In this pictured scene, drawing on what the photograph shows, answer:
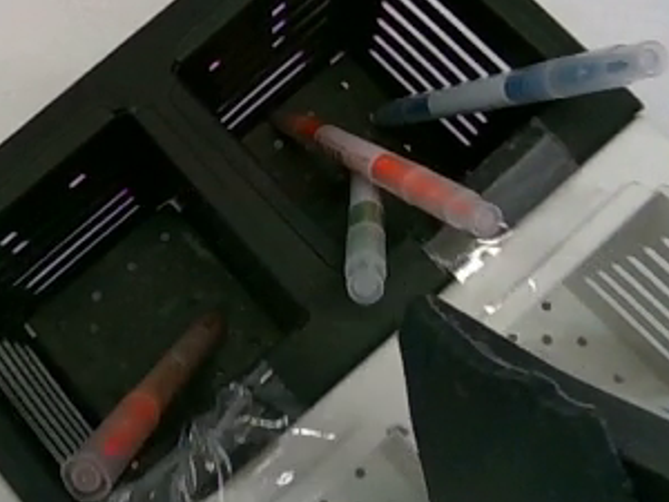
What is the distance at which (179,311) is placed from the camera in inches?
12.84

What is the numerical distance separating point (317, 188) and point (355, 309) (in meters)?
0.120

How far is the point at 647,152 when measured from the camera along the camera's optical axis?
0.238m

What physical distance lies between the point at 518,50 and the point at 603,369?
137 millimetres

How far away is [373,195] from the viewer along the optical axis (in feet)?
0.814

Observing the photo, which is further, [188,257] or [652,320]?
[188,257]

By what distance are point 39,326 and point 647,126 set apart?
0.217 m

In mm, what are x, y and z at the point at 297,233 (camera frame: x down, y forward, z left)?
(-5, 225, 10)

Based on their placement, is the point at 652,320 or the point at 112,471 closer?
the point at 112,471

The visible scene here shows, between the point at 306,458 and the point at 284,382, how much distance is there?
0.019 m

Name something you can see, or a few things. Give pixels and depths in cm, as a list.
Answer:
- pale pen [364, 239]: 21.5 cm
- red-and-white pen [391, 172]: 23.8 cm
- blue pen [525, 88]: 23.8 cm

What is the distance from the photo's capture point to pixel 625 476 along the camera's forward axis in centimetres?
8.4

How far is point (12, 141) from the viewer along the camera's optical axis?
8.90 inches

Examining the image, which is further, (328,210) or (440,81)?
(328,210)

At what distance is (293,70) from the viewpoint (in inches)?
12.50

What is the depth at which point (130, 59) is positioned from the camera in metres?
0.232

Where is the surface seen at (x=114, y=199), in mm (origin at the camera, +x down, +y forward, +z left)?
(-17, 282, 73)

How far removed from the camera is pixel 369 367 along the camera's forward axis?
0.730 ft
